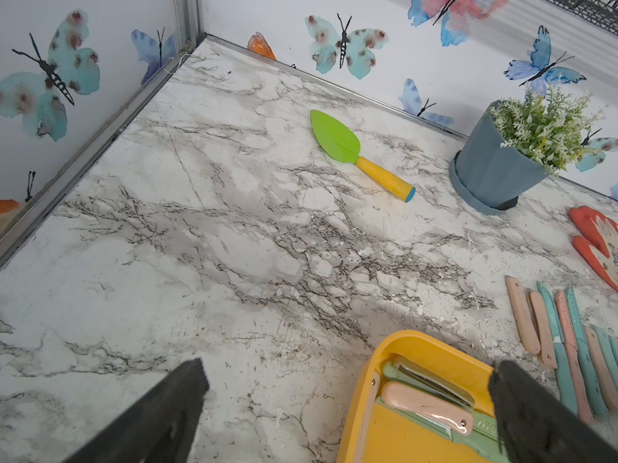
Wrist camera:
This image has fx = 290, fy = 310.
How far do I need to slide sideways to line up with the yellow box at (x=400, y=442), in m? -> right by 0.057 m
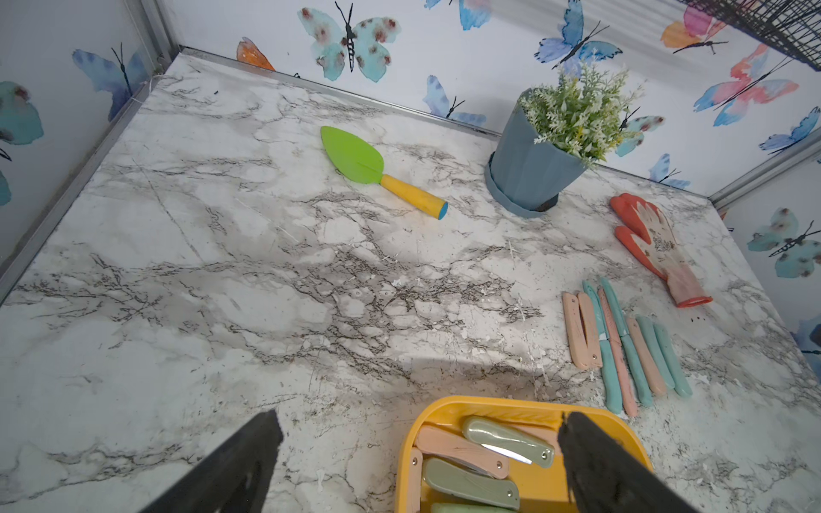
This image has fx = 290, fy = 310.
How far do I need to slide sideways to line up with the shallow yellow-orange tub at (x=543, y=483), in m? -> right by 0.132 m
